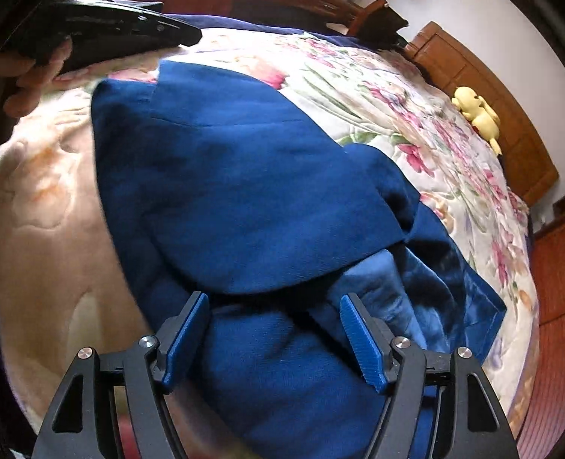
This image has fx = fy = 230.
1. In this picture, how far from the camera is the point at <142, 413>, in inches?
about 1.4 inches
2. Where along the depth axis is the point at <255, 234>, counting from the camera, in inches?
about 4.7 inches
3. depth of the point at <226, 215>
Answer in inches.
about 4.8 inches
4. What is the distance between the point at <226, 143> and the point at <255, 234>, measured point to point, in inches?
about 2.4 inches
